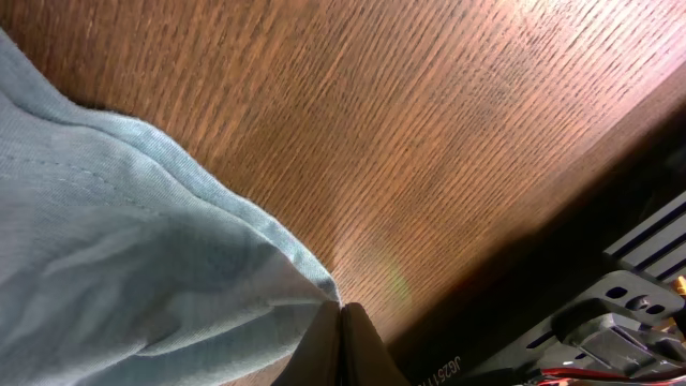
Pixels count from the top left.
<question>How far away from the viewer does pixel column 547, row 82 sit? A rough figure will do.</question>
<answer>The depth is 10 cm.</answer>
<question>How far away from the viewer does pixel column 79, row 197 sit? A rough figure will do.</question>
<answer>The depth is 10 cm.</answer>
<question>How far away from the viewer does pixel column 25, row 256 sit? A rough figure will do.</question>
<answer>The depth is 10 cm.</answer>
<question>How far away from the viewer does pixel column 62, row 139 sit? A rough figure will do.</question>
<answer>The depth is 9 cm.</answer>
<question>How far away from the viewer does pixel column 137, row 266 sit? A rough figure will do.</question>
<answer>The depth is 12 cm.</answer>
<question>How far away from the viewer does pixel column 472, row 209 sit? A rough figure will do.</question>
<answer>The depth is 13 cm.</answer>
